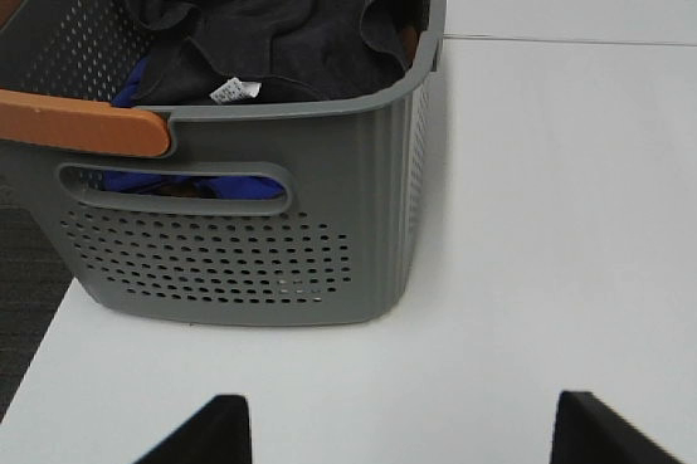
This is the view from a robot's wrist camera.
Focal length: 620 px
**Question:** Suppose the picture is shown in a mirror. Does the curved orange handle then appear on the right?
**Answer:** yes

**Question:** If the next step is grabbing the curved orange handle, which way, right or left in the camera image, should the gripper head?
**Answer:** left

